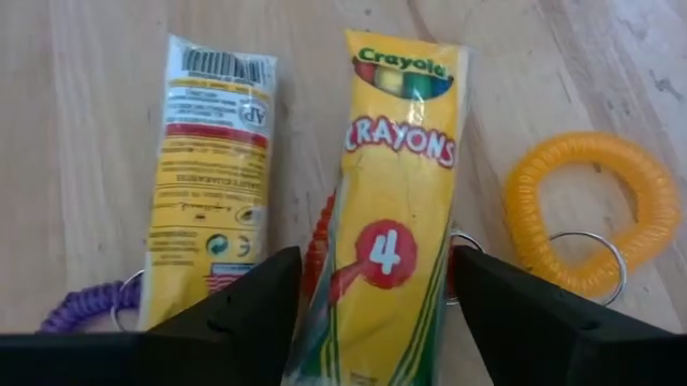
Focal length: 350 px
Point to a yellow four-crayon packet. column 392, row 204
